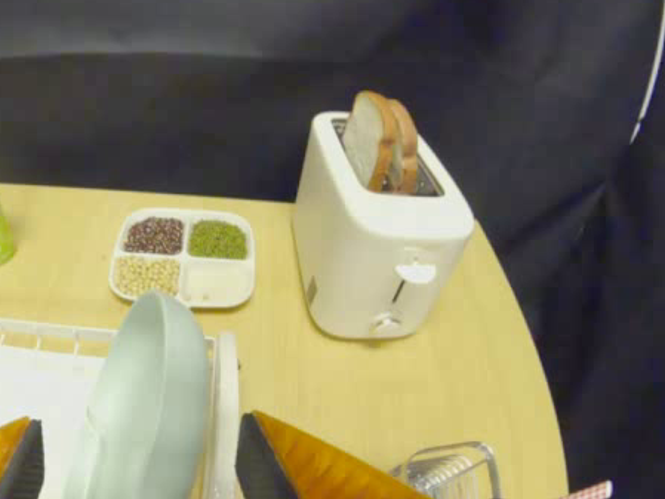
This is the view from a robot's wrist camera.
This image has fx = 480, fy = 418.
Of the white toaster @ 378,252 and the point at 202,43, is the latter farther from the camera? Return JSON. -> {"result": true}
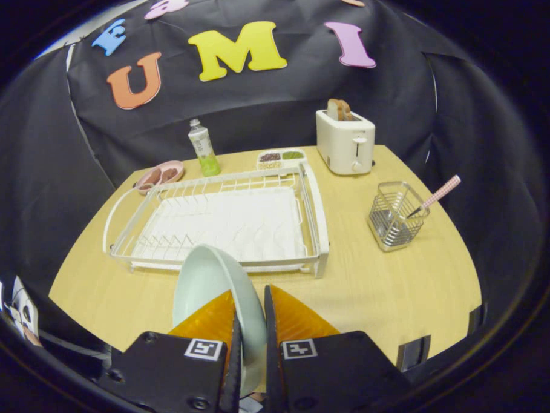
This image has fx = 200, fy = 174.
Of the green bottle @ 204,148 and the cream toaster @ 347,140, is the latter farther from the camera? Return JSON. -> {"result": false}
